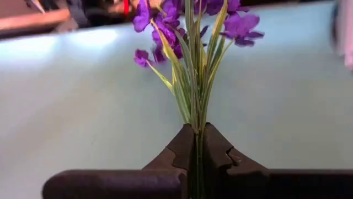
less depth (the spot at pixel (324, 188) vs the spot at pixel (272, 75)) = spot at pixel (324, 188)
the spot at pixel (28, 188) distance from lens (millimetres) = 173
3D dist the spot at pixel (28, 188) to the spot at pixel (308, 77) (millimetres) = 313
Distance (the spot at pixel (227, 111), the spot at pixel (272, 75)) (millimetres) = 76
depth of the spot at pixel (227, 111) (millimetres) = 187
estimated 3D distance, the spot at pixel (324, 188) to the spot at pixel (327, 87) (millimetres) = 199
